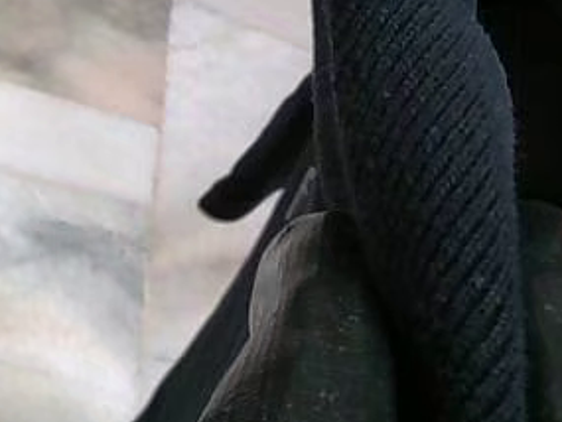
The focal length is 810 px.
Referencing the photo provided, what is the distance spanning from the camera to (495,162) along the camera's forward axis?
6.4 centimetres

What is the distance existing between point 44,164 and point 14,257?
0.404 feet

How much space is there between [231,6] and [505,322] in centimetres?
115.1

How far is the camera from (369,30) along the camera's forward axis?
6.8 centimetres

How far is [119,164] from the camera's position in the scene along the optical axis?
974 mm

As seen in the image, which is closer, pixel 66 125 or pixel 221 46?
pixel 66 125

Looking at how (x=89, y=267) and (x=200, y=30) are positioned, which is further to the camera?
(x=200, y=30)

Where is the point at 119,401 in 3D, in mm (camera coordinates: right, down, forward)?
(-163, 193, 831)

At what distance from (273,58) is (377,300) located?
109.3 centimetres

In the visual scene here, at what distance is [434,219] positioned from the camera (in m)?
0.06

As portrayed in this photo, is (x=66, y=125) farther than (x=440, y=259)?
Yes

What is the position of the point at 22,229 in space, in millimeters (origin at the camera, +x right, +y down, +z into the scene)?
(-281, 20, 902)

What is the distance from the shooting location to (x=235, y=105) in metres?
1.07

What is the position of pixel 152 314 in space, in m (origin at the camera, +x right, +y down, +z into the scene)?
(-0.139, 0.113, 0.888)

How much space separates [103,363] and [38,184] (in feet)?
0.75

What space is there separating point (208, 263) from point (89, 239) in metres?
0.13

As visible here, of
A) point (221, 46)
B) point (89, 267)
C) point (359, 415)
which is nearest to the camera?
point (359, 415)

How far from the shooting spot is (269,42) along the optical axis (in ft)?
3.77

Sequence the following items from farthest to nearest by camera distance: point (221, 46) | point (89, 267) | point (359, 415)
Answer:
point (221, 46) > point (89, 267) > point (359, 415)

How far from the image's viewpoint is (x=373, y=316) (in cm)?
6.5

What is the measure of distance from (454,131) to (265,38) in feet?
3.66

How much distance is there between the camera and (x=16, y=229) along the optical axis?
0.90 meters

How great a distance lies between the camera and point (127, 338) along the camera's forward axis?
2.846ft
